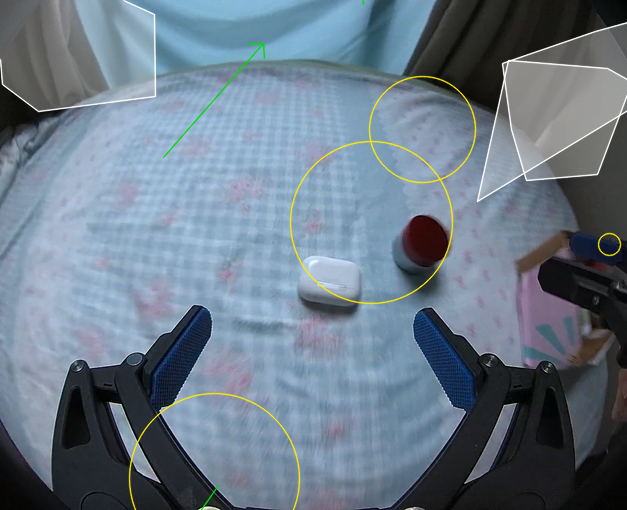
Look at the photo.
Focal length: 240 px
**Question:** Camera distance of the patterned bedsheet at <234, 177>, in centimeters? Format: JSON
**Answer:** {"result_cm": 27.4}

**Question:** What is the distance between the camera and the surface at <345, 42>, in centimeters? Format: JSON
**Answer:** {"result_cm": 58.8}

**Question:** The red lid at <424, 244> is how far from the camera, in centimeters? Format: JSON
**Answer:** {"result_cm": 22.1}

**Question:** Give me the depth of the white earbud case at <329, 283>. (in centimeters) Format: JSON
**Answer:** {"result_cm": 21.4}

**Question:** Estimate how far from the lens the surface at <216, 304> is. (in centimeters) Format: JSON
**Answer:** {"result_cm": 20.5}

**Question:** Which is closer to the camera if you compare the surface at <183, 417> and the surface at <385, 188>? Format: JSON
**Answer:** {"result": "surface at <183, 417>"}

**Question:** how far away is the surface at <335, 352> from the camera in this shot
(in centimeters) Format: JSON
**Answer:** {"result_cm": 20.0}

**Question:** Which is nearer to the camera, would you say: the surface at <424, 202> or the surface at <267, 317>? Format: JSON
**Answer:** {"result": "surface at <267, 317>"}

